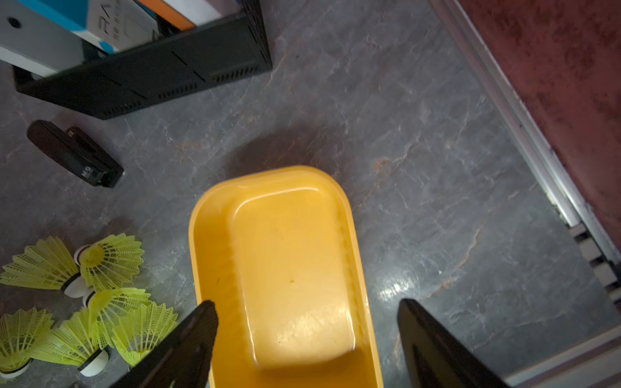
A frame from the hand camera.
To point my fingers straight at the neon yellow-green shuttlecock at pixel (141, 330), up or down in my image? Looks like down.
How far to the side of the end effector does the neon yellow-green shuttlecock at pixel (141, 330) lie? Best guess: 205 mm left.
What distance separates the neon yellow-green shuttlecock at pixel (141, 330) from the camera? It's 268 mm away.
